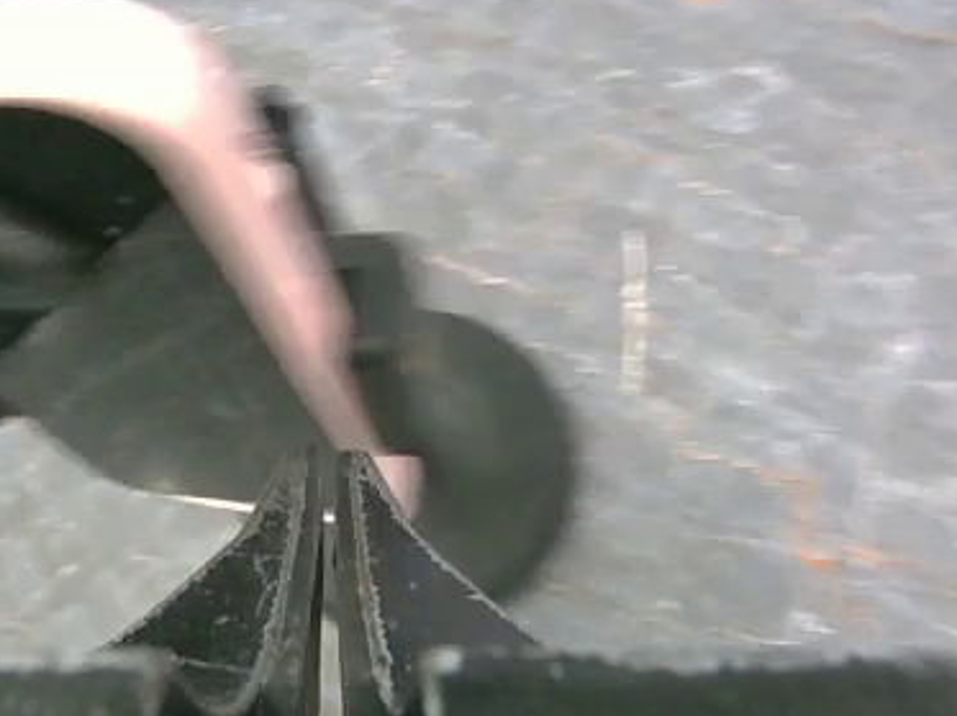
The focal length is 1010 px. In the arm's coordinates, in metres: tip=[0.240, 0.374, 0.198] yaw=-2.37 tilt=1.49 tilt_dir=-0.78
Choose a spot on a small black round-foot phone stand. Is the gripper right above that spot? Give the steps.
Small black round-foot phone stand: pixel (493, 429)
Spot straight below the gripper: (331, 475)
Error right in the image ≈ 0.018 m
Error up in the image ≈ 0.104 m
Image right, in the arm's axes = (cos(yaw), sin(yaw)) = (cos(-2.37), sin(-2.37)) = (-0.717, -0.697)
Image up, in the arm's axes = (-sin(yaw), cos(yaw)) = (0.697, -0.717)
Move = error right × image right + error up × image up = 0.018 × (-0.717, -0.697) + 0.104 × (0.697, -0.717) = (0.060, -0.087) m
Goal = tip + move = (0.240, 0.374) + (0.060, -0.087) = (0.300, 0.287) m
Distance to move = √(0.060² + (-0.087)²) = 0.106 m
Lined up (within 0.02 m)? 0.106 ≥ 0.02, so no
